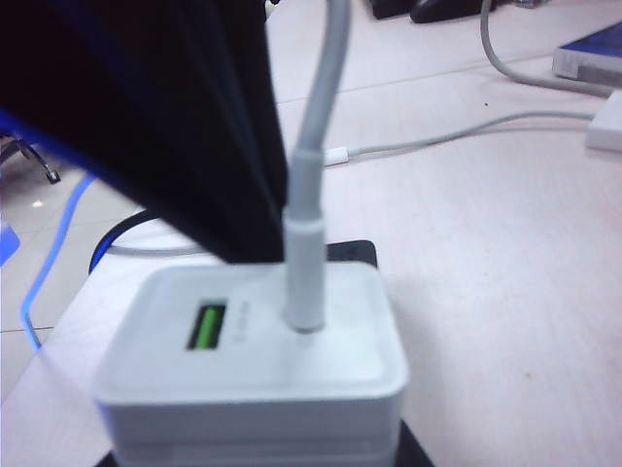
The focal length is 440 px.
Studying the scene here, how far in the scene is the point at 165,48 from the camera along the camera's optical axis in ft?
0.221

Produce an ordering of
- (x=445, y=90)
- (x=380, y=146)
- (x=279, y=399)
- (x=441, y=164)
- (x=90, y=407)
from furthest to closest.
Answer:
(x=445, y=90) → (x=380, y=146) → (x=441, y=164) → (x=90, y=407) → (x=279, y=399)

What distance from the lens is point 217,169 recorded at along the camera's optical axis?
8.0 centimetres

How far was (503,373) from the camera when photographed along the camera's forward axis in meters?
0.174

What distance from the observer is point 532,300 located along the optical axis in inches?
7.84

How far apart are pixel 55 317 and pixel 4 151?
5.299 feet

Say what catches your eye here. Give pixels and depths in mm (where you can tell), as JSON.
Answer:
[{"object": "charger", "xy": [252, 360], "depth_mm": 67}, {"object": "thin white cable", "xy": [312, 194]}]

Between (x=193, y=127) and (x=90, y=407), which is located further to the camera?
(x=90, y=407)

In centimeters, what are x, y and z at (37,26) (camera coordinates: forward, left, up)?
(6.8, 4.3, 3.1)

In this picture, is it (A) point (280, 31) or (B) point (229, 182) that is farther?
(A) point (280, 31)

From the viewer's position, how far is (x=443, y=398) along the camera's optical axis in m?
0.171

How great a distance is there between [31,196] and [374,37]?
246.6 cm

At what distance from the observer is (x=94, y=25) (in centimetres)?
6.5

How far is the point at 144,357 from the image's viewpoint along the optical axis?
0.068m

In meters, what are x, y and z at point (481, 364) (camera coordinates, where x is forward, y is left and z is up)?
(0.180, -0.067, -0.054)

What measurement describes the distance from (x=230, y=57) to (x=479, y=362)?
6.05 inches

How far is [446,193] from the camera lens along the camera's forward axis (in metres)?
0.279

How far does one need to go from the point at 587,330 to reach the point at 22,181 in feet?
10.211
